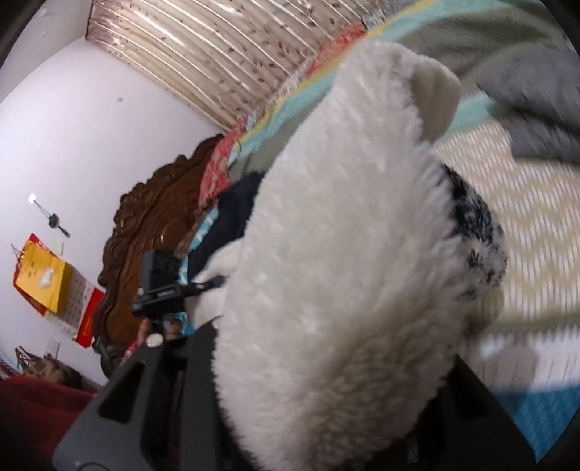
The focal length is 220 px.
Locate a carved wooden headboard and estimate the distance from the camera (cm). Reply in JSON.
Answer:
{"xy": [152, 217], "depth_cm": 107.0}

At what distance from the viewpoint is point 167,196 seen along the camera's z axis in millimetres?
1156

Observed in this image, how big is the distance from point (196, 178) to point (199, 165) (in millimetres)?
104

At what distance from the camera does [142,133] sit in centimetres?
111.6

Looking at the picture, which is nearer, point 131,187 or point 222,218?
point 222,218

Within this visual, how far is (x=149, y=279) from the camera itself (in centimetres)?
22.8

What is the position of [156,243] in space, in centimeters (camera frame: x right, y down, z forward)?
(-73.2, 7.3, 104.3)

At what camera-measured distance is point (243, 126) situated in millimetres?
900

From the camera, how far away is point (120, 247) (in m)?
0.921

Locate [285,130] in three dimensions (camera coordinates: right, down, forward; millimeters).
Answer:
(-21, -312, 647)

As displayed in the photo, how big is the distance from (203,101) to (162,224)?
89.8 cm

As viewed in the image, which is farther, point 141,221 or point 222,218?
point 141,221

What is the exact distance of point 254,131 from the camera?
0.800 meters

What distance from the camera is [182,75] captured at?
111.0 cm

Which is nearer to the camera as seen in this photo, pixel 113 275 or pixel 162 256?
pixel 162 256

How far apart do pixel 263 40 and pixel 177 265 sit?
1246mm

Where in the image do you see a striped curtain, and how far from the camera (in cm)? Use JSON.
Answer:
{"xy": [217, 54], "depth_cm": 97.8}

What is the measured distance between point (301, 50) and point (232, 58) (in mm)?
420

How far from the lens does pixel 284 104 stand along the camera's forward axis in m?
0.658

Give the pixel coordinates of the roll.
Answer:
(347, 253)
